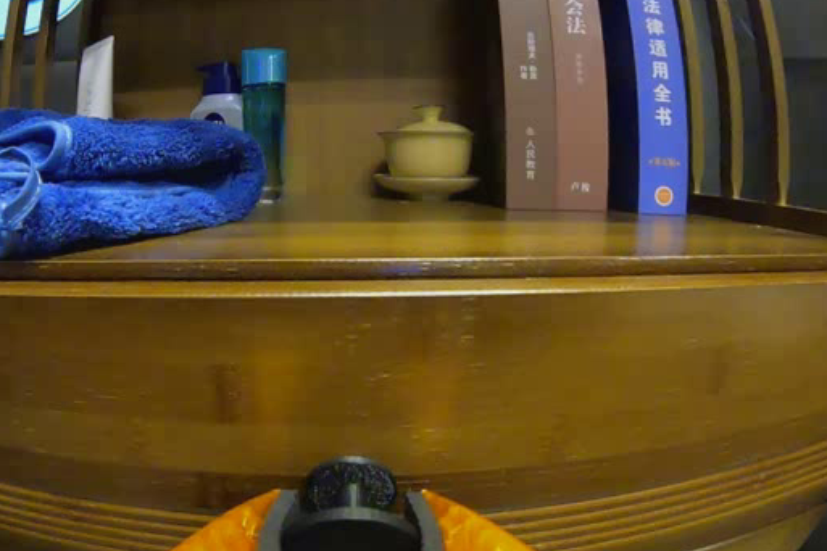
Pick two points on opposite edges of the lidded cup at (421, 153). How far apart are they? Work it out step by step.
Real size ≈ 6.8 cm
Opposite edges: (385, 155), (472, 151)
Size in pixels = √((472 − 385)² + (155 − 151)²) = 87 px
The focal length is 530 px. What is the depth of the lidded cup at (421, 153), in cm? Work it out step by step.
Depth = focal length × real size ÷ size in pixels = 530 × 6.8 ÷ 87 = 41.4 cm
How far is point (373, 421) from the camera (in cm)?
15.4
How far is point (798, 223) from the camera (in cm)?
23.0
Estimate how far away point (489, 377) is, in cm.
15.2
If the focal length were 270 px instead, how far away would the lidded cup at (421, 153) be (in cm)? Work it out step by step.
Depth = focal length × real size ÷ size in pixels = 270 × 6.8 ÷ 87 = 21.1 cm
